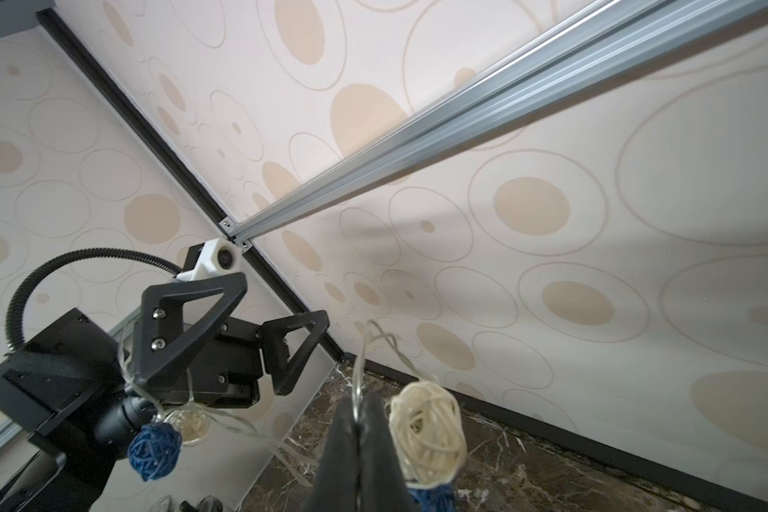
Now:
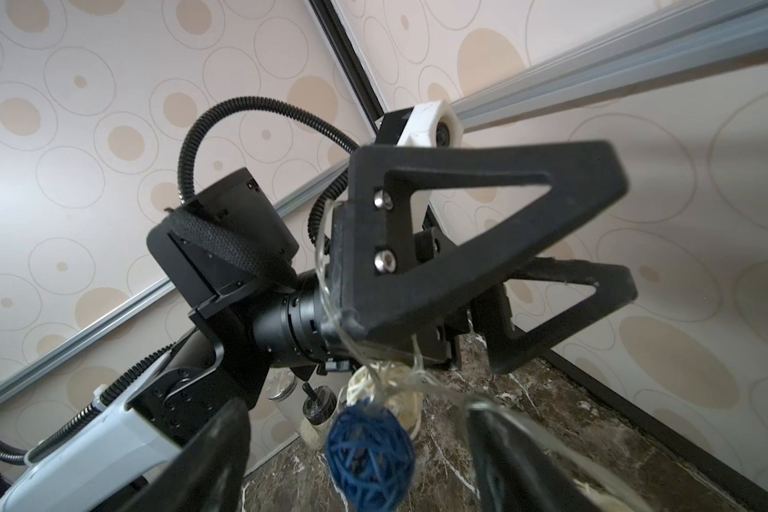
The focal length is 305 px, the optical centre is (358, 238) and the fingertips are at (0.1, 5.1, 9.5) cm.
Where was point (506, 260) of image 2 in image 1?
[208, 328]
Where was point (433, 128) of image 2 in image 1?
[214, 256]
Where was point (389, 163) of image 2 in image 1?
[162, 293]
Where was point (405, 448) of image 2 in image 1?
[172, 439]
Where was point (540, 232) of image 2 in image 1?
[218, 313]
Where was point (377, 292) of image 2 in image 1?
[152, 360]
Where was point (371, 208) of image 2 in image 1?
[152, 319]
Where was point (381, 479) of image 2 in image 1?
[153, 454]
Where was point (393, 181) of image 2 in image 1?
[167, 301]
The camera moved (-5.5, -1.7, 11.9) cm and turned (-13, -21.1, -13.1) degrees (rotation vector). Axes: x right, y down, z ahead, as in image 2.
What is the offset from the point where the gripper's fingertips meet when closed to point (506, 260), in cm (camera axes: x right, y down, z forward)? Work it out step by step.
Match in image 1: (208, 328)
Lens distortion: small
With the camera's turn undone = (208, 328) rotated by (13, 21.1, 13.1) degrees = (326, 231)
Parallax in x = 326 - 506 = -180 px
Pixels from centre = 326 - 358 = -32 px
Depth = (focal length * move right - pixels from centre * move ahead) / parallax = (305 * (-5.5) - (-32) * 11.9) / (-180) = (-1677.5 - (-380.8)) / (-180) = -1296.7 / (-180) = 7.2 cm
Right of the camera = (x - centre x) * depth / focal length = (506 - 358) * 7.2 / 305 = 3.5 cm
Down from the camera = (y - centre y) * depth / focal length = (260 - 238) * 7.2 / 305 = 0.5 cm
From the fingertips = (right, down, depth) - fingertips = (3.5, 0.5, 7.2) - (0.1, 5.1, 9.5) = (3.4, -4.6, -2.3) cm
Between the fingers? no
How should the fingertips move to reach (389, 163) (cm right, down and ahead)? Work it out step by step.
Match in image 1: (162, 293)
Lens distortion: small
With the camera's turn undone = (162, 293) rotated by (13, 21.1, 13.1) degrees = (296, 193)
Parallax in x = 296 - 389 = -93 px
Pixels from centre = 296 - 358 = -62 px
Depth = (focal length * move right - pixels from centre * move ahead) / parallax = (305 * (-5.5) - (-62) * 11.9) / (-93) = (-1677.5 - (-737.8)) / (-93) = -939.7 / (-93) = 10.1 cm
Right of the camera ≈ 1.0 cm
Down from the camera ≈ -2.3 cm
From the fingertips = (right, down, depth) - fingertips = (1.0, -2.3, 10.1) - (0.1, 5.1, 9.5) = (0.9, -7.4, 0.6) cm
Between the fingers? no
